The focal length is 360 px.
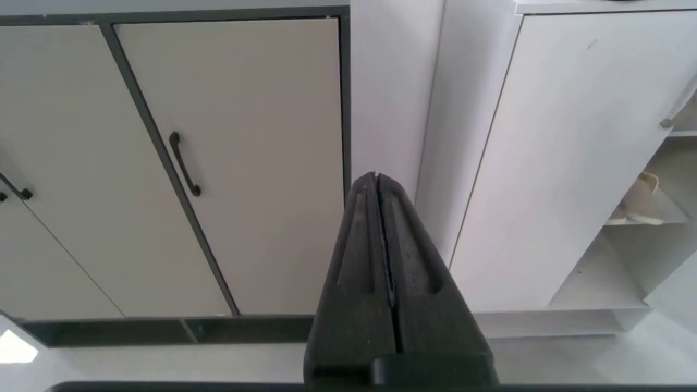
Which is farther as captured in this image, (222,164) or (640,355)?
(640,355)

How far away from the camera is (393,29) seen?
2.117ft

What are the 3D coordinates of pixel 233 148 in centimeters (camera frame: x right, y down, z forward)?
(-16.2, -7.4, 50.9)

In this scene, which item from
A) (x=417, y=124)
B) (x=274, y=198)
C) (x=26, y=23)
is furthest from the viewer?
(x=417, y=124)

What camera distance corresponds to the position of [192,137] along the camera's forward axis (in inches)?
19.46

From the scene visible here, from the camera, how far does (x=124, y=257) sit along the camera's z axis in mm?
658

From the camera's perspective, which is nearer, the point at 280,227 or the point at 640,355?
the point at 280,227

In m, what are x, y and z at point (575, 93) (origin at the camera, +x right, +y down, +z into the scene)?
(0.296, -0.139, 0.456)

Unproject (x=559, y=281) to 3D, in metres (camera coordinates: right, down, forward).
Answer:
(0.451, 0.172, 0.748)

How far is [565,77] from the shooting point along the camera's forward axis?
441mm

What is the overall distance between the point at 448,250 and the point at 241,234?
0.389 m

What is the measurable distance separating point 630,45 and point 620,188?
10.20 inches

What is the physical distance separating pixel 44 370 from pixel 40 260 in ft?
1.379

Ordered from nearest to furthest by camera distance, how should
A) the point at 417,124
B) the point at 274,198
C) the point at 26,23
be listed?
the point at 26,23 < the point at 274,198 < the point at 417,124

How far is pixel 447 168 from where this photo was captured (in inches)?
25.33

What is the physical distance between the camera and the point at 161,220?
23.52 inches

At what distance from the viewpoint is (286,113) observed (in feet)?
1.557

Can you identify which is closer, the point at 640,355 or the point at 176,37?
the point at 176,37

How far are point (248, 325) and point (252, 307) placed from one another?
163mm

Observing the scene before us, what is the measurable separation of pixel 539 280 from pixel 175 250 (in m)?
0.732

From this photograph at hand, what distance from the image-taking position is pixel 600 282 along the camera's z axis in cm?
85.4

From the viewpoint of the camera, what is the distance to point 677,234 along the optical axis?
29.00 inches

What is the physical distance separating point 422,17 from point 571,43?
29.0 cm
